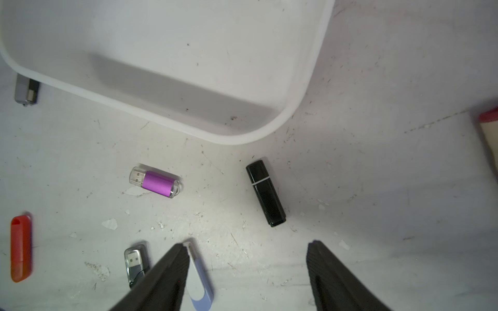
Relative to the jaws, the side-to-side position of the black capped drive is 1.7cm right.
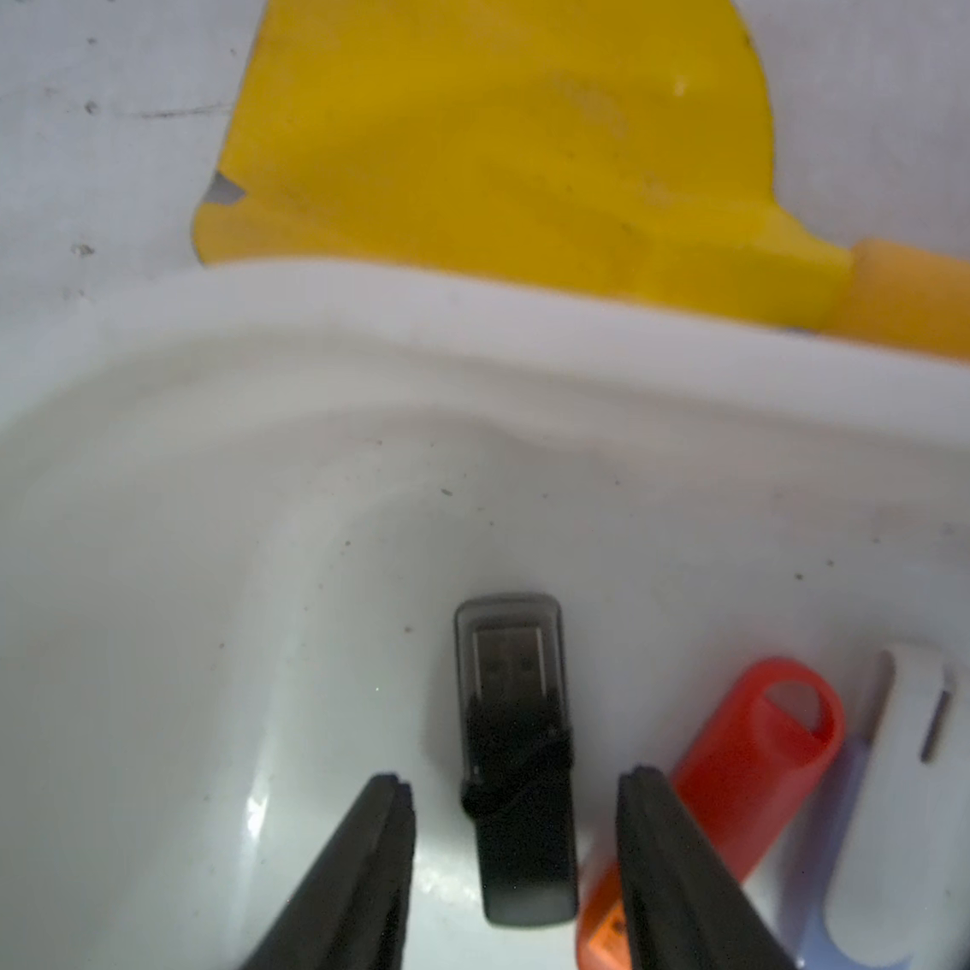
Relative to the jaws, the side-to-side position of the red plastic drive at <757, 744> is 4.0cm right.
